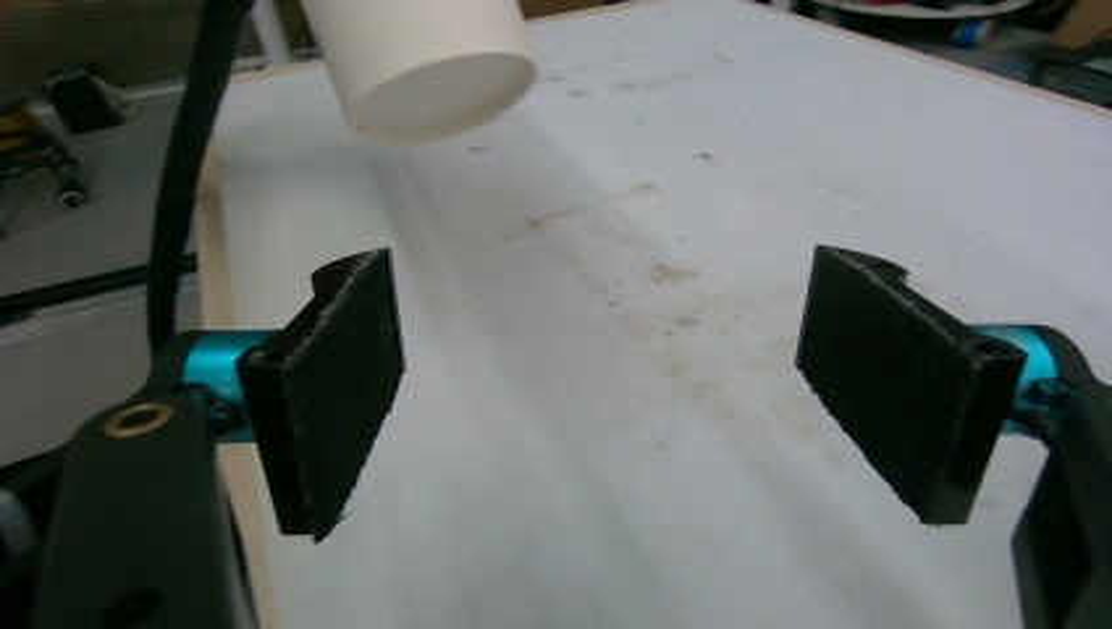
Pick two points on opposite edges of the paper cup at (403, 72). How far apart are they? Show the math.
Actual span ≈ 5.2 cm
Edge pixels: (331, 72), (536, 72)
Span in pixels = 536 − 331 = 205 px
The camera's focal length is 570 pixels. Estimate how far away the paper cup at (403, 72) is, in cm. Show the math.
Depth = focal length × actual span / span in pixels = 570 × 5.2 / 205 = 14.5 cm
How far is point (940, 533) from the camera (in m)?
0.160
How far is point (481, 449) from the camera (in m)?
0.187
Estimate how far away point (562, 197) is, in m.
0.303
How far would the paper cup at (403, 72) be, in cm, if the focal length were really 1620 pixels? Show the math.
Depth = focal length × actual span / span in pixels = 1620 × 5.2 / 205 = 41.1 cm
